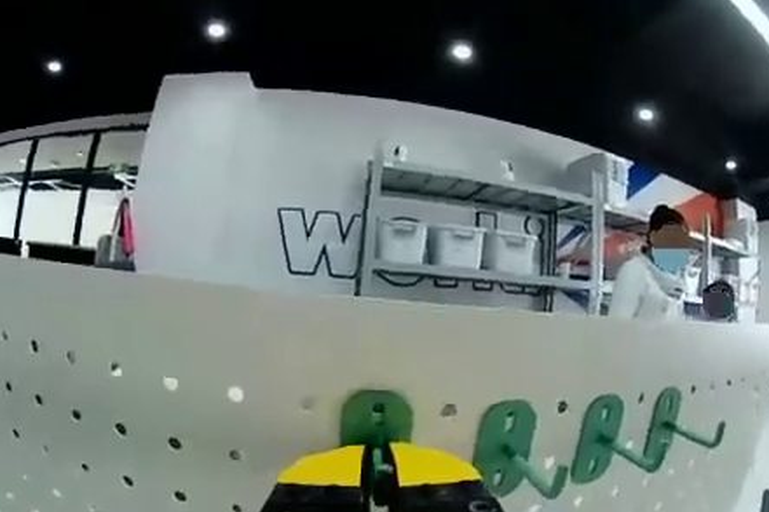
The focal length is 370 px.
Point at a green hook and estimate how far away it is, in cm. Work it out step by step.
Location: (375, 417)
Opposite edges: (340, 417), (412, 417)
Size in pixels = 412 - 340 = 72 px
True size ≈ 2.5 cm
Depth = focal length · true size / size in pixels = 370 · 2.5 / 72 = 12.8 cm
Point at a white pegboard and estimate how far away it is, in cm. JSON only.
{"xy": [117, 404], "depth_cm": 11.5}
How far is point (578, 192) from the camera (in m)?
2.499
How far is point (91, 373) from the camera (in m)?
0.114
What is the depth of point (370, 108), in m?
2.586
